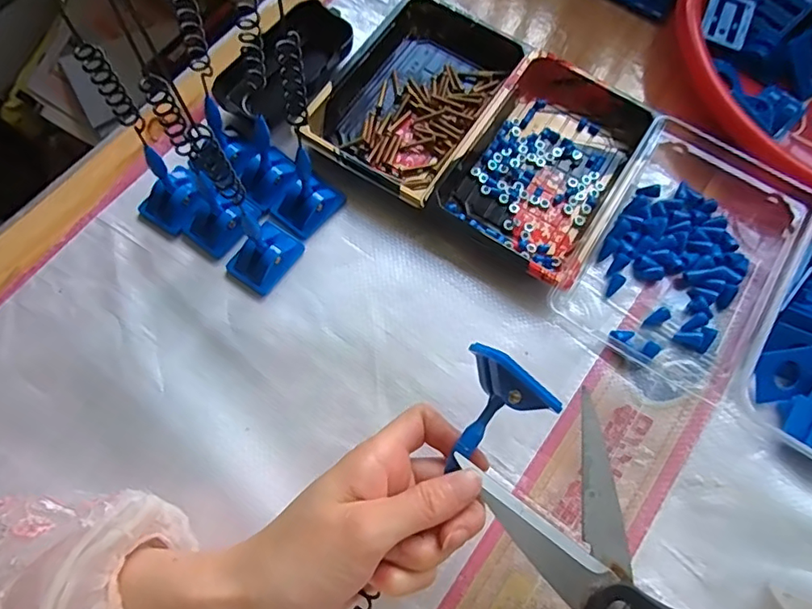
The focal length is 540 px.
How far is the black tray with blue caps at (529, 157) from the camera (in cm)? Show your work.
Edges: (597, 82), (497, 244)
Real size ≈ 13.3 cm
Size in pixels = sqrt((597 - 497)^2 + (244 - 82)^2) = 190 px
Depth = focal length * real size / size in pixels = 540 * 13.3 / 190 = 37.8 cm
